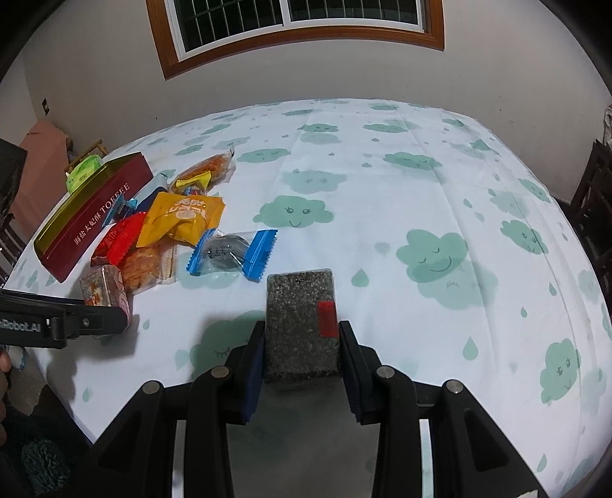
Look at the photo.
Query: How about the dark speckled block snack at (x=302, y=346), does it exceed 6.3 cm across?
1: No
2: Yes
Result: 1
Query: What is the depth value of the yellow packet at (x=177, y=217)?
1: 8.2 cm
2: 17.1 cm
Result: 2
Query: What depth does the camera see the dark speckled block snack at (x=302, y=346) at?
1: 10.1 cm
2: 2.6 cm
3: 5.2 cm
4: 1.3 cm
Result: 1
Query: Straight-line distance, the dark speckled block snack at (x=302, y=346) to the yellow packet at (x=177, y=217)?
1: 9.2 cm
2: 14.6 cm
3: 3.7 cm
4: 5.9 cm
Result: 2
